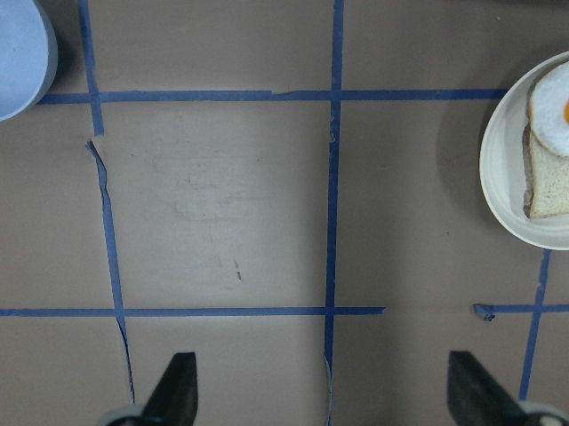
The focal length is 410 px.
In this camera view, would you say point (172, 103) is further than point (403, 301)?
No

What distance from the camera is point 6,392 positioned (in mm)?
497

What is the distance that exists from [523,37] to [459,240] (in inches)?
8.27

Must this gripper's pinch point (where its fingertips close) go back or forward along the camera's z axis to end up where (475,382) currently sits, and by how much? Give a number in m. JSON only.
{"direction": "back", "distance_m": 0.036}

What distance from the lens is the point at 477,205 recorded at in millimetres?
440

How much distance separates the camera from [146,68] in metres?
0.401

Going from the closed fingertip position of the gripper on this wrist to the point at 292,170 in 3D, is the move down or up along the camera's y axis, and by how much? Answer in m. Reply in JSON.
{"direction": "up", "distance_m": 0.103}

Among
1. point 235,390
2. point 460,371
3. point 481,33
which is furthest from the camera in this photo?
point 235,390

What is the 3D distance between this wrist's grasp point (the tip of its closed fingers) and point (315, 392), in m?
0.376

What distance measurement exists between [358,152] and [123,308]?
1.032ft

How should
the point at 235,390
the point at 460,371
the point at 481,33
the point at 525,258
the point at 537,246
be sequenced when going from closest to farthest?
the point at 460,371, the point at 481,33, the point at 537,246, the point at 525,258, the point at 235,390

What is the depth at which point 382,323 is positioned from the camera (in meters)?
0.476

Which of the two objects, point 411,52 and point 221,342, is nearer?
point 411,52

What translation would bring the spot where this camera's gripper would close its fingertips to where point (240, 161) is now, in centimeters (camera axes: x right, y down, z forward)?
(-6.0, -11.2, 26.6)

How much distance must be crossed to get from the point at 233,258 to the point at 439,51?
29.8 cm

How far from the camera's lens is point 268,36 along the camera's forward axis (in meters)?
0.395

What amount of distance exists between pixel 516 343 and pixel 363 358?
0.182 metres

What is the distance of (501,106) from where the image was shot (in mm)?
385

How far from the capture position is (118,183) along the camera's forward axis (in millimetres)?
431

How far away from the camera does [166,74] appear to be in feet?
1.322

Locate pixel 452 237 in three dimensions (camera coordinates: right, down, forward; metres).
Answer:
(0.180, 0.025, 0.449)

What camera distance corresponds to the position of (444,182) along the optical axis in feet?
1.421

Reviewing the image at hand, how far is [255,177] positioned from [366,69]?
153 mm

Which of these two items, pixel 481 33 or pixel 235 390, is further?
pixel 235 390

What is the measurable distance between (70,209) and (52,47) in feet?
0.531

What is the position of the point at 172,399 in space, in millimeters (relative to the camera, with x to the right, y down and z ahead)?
(-32, 52, 117)

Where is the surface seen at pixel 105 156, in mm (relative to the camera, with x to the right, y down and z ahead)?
(-186, -60, 423)
